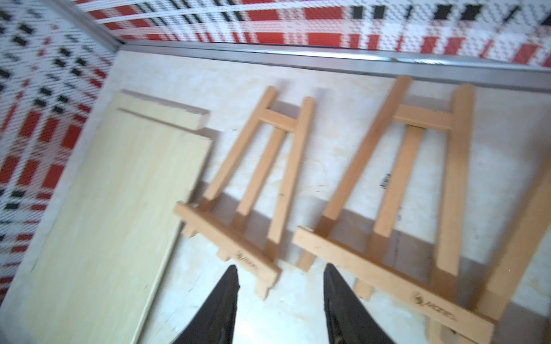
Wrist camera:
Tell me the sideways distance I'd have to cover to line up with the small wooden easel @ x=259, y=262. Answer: Left by 2.4 centimeters.
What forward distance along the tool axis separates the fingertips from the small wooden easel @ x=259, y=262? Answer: 10.8 centimeters.
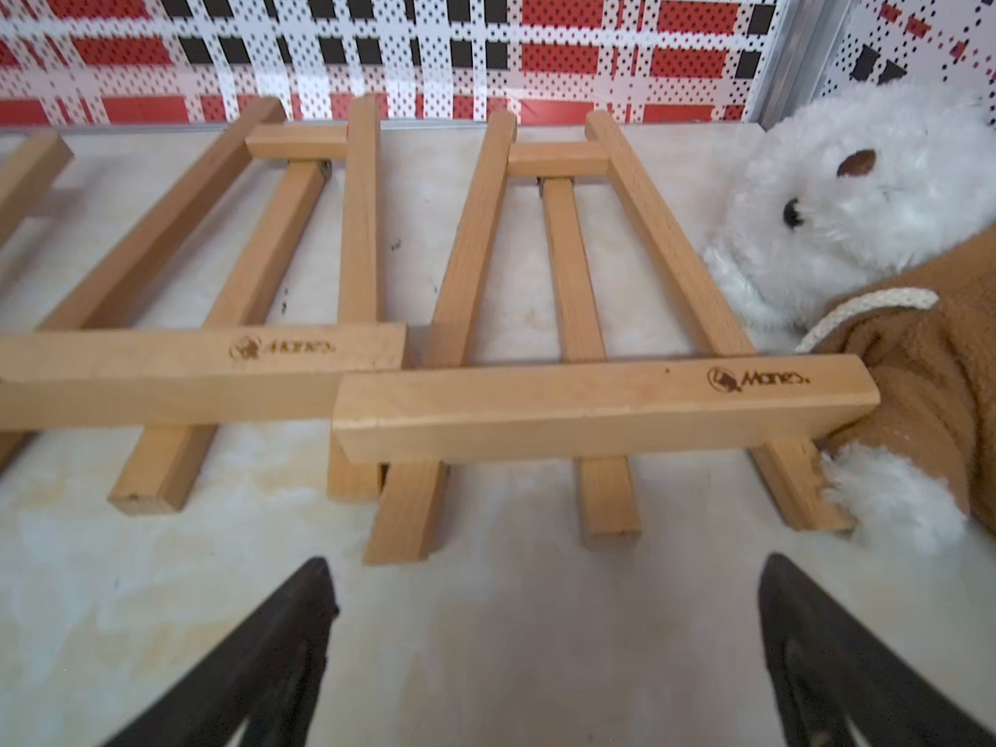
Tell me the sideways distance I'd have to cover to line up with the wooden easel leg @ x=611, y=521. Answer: Right by 2.6 centimeters.
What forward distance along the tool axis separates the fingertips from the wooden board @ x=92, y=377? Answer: 7.3 centimeters.
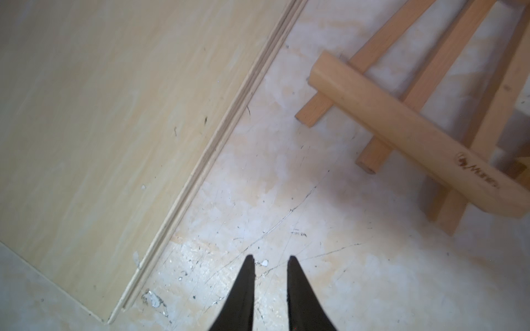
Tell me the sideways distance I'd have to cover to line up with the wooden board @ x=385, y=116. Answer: Right by 9.9 centimeters.
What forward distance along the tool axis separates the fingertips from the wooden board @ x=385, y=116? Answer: 9.4 centimeters.
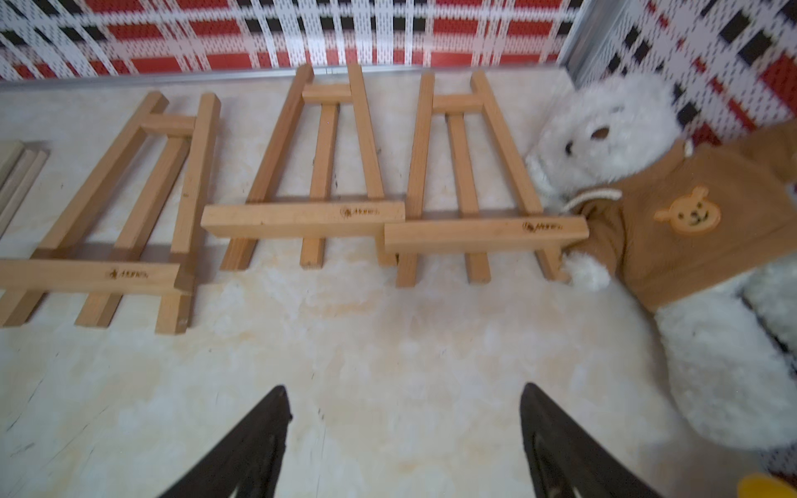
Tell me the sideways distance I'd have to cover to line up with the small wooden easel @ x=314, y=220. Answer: Left by 8.4 centimeters.
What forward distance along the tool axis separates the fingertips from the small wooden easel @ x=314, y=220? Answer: 18.1 centimeters.
